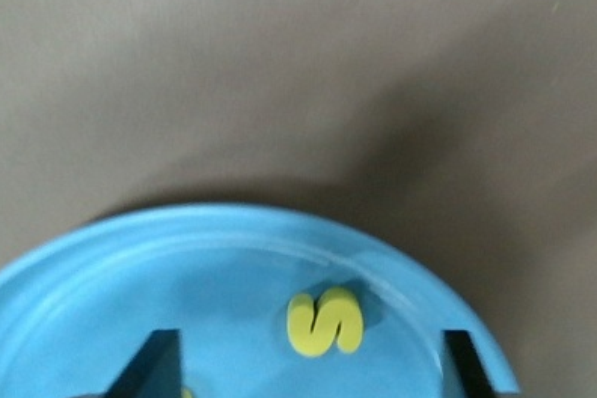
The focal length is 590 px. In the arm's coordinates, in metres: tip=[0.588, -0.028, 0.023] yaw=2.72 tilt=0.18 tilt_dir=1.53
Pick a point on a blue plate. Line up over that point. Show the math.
Blue plate: pixel (42, 291)
Going straight down, the gripper lands at: (311, 308)
Gap right in the picture ≈ -0.079 m
Gap up in the picture ≈ 0.014 m
Picture right, in the arm's axes = (cos(yaw), sin(yaw)) = (cos(2.72), sin(2.72)) = (-0.912, 0.409)
Picture up, in the arm's axes = (-sin(yaw), cos(yaw)) = (-0.409, -0.912)
Move = gap right × picture right + gap up × picture up = -0.079 × (-0.912, 0.409) + 0.014 × (-0.409, -0.912) = (0.066, -0.045) m
Target = tip + move = (0.588, -0.028) + (0.066, -0.045) = (0.654, -0.073) m
Length of the move = √(0.066² + (-0.045)²) = 0.080 m
Lined up before moving (within 0.02 m)? 0.080 ≥ 0.02, so no
